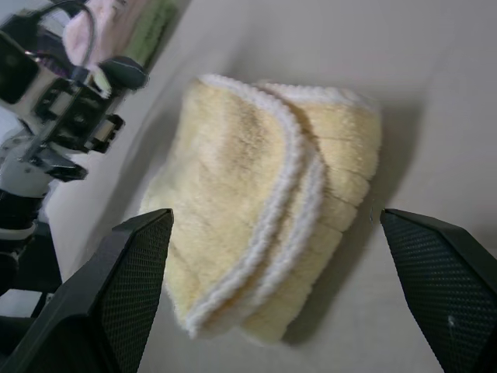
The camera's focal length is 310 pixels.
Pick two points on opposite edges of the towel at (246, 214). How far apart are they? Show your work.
True span ~ 13.4 cm
Opposite edges: (196, 337), (300, 86)
Span in pixels = sqrt((300 - 196)**2 + (337 - 86)**2) = 272 px
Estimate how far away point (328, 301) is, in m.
0.128
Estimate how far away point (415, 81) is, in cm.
13.6
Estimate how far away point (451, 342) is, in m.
0.067
